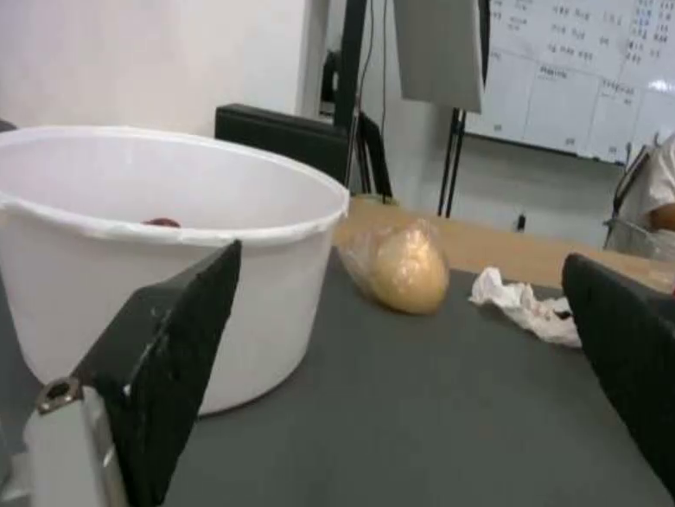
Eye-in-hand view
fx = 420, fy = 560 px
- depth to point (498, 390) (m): 0.318
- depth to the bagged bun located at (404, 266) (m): 0.396
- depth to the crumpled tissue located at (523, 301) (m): 0.444
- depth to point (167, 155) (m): 0.387
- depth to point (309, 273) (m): 0.261
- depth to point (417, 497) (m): 0.221
